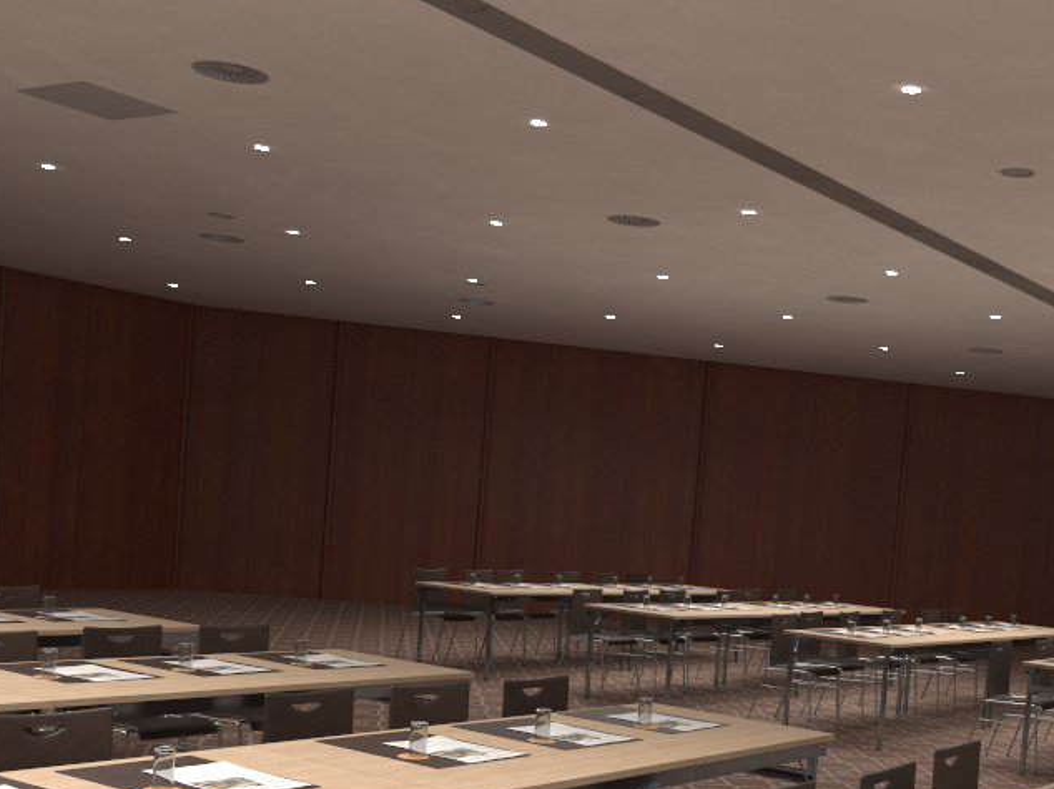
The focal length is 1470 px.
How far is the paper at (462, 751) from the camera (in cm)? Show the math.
Endpoints: (383, 744), (522, 753)
Real size ≈ 47.6 cm
Size in the image = √((522 - 383)² + (753 - 744)²) = 139 px
Distance from the camera = focal length × real size / size in the image = 1470 × 47.6 / 139 = 503.4 cm
